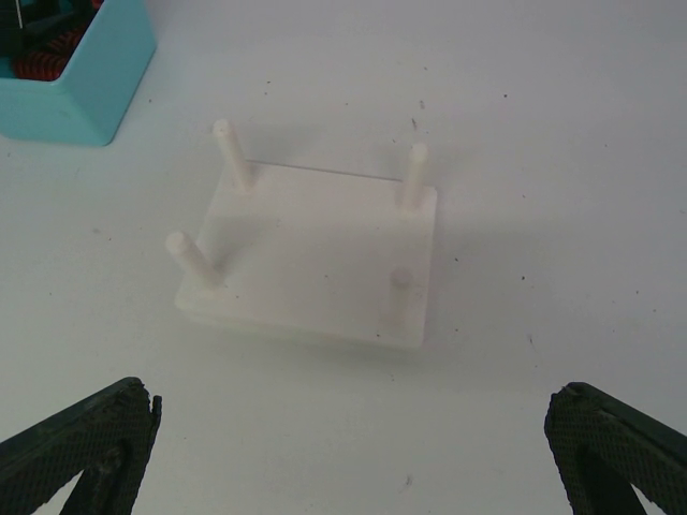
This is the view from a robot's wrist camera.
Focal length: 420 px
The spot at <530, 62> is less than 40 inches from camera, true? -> yes
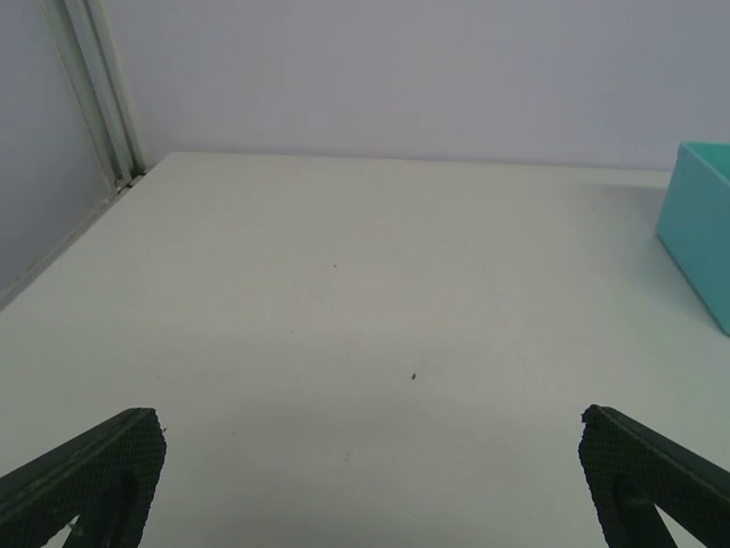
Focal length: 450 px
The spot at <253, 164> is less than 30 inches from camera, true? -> yes
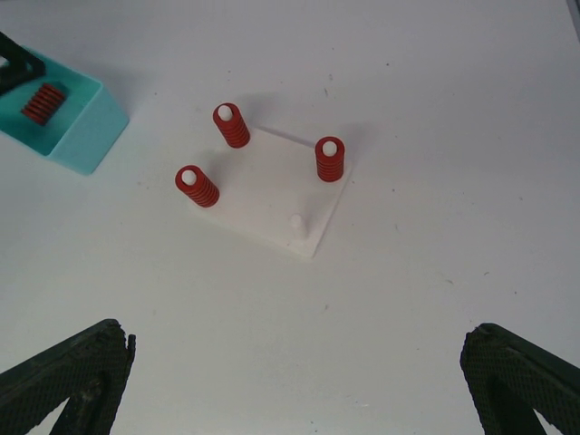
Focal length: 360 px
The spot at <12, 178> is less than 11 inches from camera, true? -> no
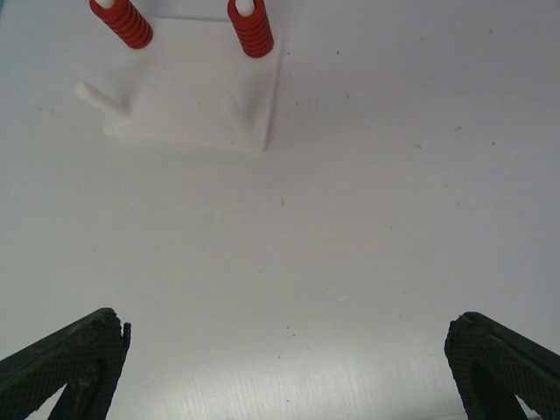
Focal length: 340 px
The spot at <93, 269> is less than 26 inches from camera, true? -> yes
